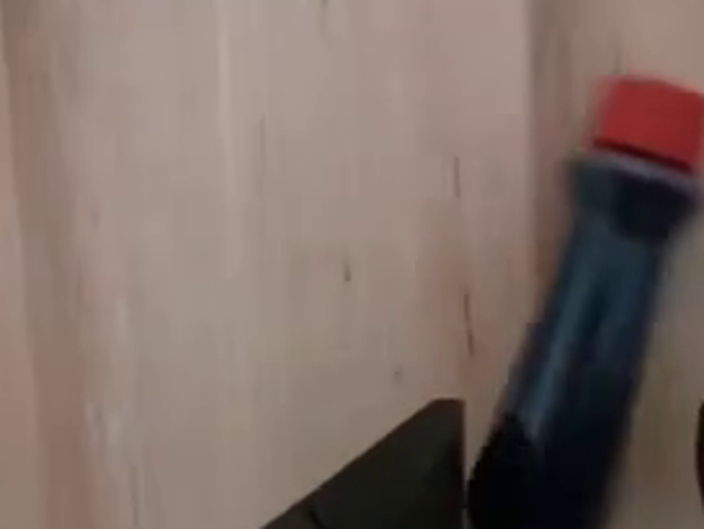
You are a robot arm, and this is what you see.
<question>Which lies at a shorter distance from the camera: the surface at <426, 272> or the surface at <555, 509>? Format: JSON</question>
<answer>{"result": "surface at <555, 509>"}</answer>
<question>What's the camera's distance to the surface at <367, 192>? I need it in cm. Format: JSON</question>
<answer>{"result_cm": 11.9}</answer>
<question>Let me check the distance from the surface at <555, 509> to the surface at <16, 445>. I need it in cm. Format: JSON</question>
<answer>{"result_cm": 7.9}</answer>
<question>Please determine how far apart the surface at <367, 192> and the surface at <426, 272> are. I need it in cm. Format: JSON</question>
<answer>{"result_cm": 1.4}</answer>
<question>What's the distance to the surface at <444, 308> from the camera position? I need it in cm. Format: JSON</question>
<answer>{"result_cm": 11.6}</answer>
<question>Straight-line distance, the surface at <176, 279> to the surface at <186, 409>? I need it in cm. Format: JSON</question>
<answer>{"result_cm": 1.8}</answer>
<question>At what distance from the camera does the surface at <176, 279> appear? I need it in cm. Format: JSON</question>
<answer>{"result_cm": 12.4}</answer>
